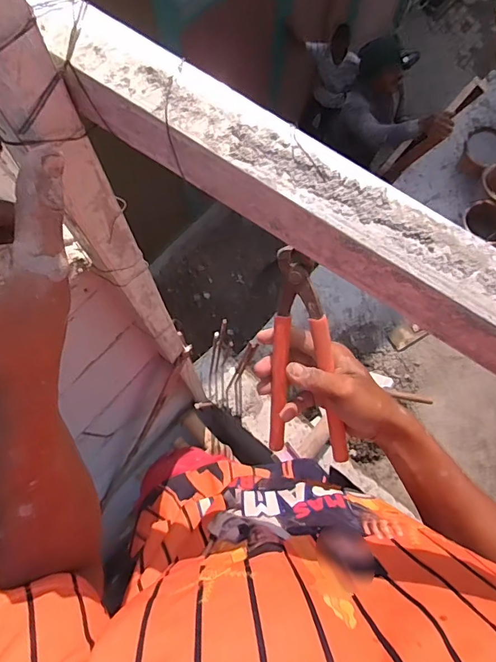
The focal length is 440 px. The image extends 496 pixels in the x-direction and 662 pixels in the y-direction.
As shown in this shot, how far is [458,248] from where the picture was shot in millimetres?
194

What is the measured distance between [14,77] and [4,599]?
0.312m

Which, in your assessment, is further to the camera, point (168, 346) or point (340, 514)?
point (168, 346)

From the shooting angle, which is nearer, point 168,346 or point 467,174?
point 168,346

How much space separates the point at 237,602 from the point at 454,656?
0.109 metres

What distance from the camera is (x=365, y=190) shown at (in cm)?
19.6

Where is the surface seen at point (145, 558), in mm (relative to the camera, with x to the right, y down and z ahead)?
(-97, 215, 419)

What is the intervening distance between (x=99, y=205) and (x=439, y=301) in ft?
0.753

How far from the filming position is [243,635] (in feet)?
0.723

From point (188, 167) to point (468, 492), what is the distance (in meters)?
0.379

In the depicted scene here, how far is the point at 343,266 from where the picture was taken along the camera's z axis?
21.5 cm

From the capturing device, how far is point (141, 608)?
0.256 m

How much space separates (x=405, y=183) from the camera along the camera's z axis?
242.3 cm

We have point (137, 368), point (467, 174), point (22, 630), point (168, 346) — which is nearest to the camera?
point (22, 630)

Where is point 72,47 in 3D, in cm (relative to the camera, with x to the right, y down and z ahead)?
(-8.3, -13.4, 21.0)

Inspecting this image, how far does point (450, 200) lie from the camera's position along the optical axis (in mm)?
2416

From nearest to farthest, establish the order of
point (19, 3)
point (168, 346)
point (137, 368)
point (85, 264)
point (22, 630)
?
point (19, 3)
point (22, 630)
point (85, 264)
point (168, 346)
point (137, 368)

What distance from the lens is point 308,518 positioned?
1.222ft

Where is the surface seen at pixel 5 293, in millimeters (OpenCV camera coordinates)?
(-111, -17, 202)

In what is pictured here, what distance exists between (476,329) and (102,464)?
1.187 metres

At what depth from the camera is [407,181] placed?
2.442 metres

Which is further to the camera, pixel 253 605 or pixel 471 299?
pixel 253 605

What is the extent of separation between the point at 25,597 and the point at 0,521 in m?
0.053
